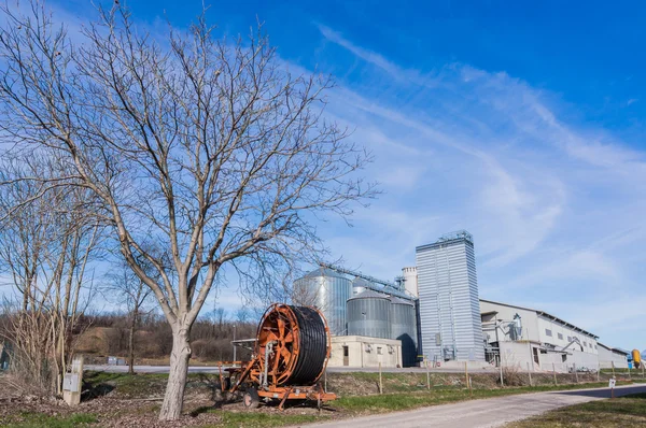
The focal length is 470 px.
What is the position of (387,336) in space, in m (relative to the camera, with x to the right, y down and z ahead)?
(7.41, 14.13, 53.81)

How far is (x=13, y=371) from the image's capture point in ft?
42.2

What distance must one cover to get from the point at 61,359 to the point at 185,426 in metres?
5.71

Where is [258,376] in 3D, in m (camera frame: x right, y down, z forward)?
(-2.10, 5.34, 15.24)

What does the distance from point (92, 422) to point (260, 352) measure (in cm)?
600

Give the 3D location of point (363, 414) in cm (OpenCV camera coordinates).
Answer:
(116, 577, 1338)

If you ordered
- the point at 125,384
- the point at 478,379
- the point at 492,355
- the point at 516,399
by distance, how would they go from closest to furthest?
the point at 125,384
the point at 516,399
the point at 478,379
the point at 492,355

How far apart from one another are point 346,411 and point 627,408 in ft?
31.0

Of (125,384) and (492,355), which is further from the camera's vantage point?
(492,355)

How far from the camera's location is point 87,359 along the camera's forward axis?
1277 inches

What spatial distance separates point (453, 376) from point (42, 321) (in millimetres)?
23979

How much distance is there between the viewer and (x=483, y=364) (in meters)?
48.6

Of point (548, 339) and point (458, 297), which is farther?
point (548, 339)

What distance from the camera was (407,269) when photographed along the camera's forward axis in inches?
2763

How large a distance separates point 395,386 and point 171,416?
49.8ft

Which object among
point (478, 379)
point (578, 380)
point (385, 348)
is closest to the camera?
point (478, 379)

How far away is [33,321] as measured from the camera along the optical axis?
1312 centimetres

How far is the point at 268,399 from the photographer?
14.9 metres

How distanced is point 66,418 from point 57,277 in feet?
15.6

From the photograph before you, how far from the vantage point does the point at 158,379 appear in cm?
1731

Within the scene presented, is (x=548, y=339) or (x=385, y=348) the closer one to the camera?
(x=385, y=348)

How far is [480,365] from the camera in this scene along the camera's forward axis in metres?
48.3

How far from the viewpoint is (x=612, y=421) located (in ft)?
38.8
